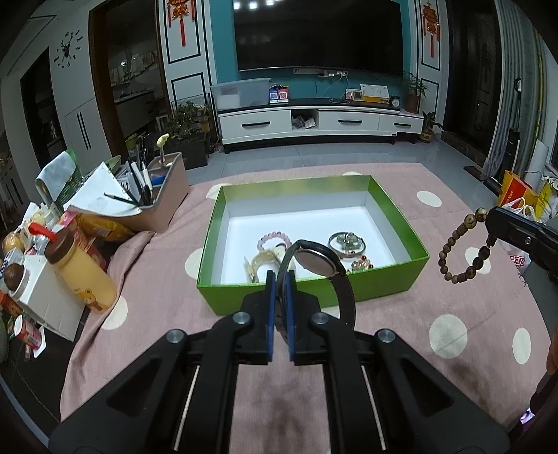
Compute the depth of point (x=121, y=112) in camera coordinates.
about 203 centimeters
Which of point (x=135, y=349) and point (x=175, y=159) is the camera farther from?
point (x=175, y=159)
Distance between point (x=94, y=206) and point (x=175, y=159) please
about 21 centimeters
